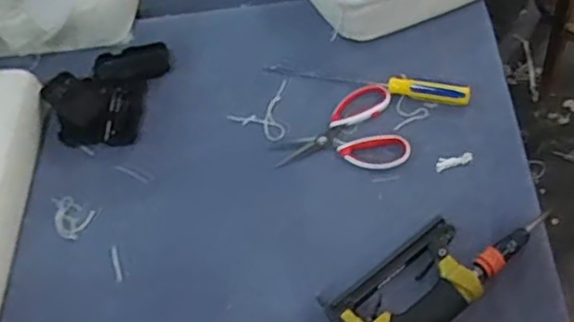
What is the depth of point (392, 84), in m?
0.90
